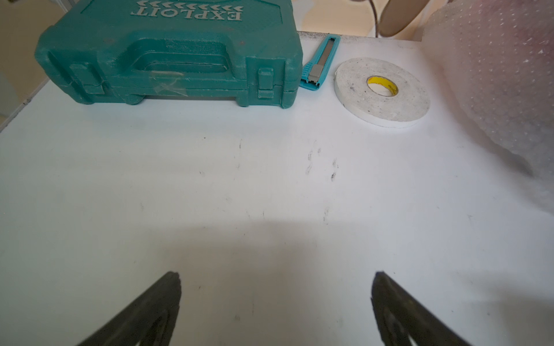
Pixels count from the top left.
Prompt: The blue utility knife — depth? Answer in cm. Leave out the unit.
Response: 26.8

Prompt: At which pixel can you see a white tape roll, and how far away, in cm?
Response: (x=382, y=91), 26.4 centimeters

